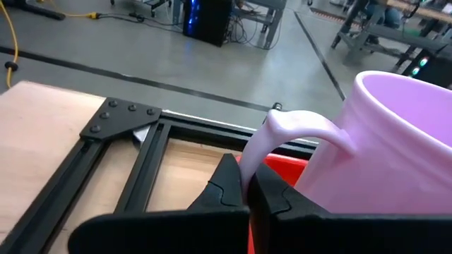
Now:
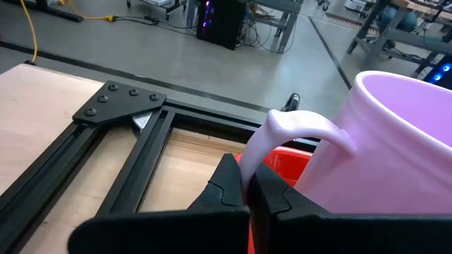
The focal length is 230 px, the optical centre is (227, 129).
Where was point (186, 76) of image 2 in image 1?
[173, 74]
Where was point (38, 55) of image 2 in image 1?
[19, 56]
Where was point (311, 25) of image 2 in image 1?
[296, 19]
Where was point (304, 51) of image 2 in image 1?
[290, 46]
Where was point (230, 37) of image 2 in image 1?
[217, 34]
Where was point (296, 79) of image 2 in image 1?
[282, 74]
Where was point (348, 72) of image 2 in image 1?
[332, 66]
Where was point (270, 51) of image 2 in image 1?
[257, 47]
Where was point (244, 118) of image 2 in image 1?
[235, 128]
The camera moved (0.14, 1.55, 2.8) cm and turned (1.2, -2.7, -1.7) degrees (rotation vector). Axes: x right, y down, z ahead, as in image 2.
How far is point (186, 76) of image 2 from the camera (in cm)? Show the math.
Same point in image 1: (173, 74)
Lens distortion: small
Corrected for the turn = (173, 74) rotated by (-1.2, 2.7, 1.7) degrees = (186, 78)
Parallax in y = 78 - 76 = 2 px, too small to triangulate
Estimated depth: about 200.8 cm
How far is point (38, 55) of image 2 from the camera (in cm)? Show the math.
Same point in image 1: (19, 56)
Lens distortion: small
Corrected for the turn = (19, 56) rotated by (-1.2, 2.7, 1.7) degrees = (41, 58)
Parallax in x = 41 - 38 = 3 px, too small to triangulate
Estimated depth: about 174.2 cm
